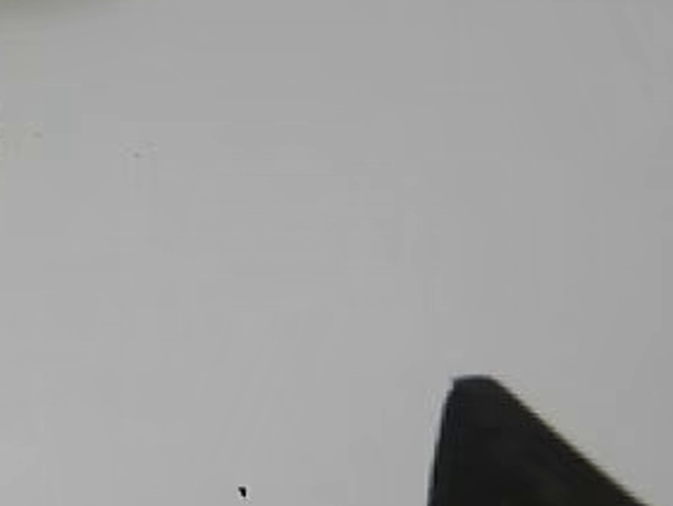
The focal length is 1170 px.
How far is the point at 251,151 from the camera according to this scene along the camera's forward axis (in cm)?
44.3

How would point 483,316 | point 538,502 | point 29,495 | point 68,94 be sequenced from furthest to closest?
1. point 68,94
2. point 483,316
3. point 29,495
4. point 538,502

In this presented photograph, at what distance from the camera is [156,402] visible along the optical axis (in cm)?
37.4

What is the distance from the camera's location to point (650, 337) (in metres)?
0.41

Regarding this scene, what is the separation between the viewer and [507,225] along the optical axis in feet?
1.41

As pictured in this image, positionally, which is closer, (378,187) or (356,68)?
(378,187)

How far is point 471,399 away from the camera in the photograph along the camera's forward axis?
0.379ft

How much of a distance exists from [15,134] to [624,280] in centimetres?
22.9

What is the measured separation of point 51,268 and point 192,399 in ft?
0.24

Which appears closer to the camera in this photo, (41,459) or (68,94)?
(41,459)

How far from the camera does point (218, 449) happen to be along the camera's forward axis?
0.37 metres

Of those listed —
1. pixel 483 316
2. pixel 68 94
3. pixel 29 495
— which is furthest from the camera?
pixel 68 94

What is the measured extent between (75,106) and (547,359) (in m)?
0.20

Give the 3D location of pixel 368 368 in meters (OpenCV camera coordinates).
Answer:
(0.010, 0.038, 0.389)

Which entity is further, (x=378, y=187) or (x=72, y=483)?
(x=378, y=187)

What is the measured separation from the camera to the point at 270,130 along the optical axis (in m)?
0.45

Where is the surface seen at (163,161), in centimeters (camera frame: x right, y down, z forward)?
(-6.5, -3.5, 43.6)

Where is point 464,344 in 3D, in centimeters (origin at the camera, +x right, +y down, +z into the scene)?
(4.2, 3.0, 39.8)

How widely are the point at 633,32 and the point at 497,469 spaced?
0.42 meters

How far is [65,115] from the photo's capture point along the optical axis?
0.45 metres

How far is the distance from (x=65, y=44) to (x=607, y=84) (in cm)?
21.8

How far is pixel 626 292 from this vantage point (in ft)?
1.37

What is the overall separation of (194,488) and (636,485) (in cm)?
13.5
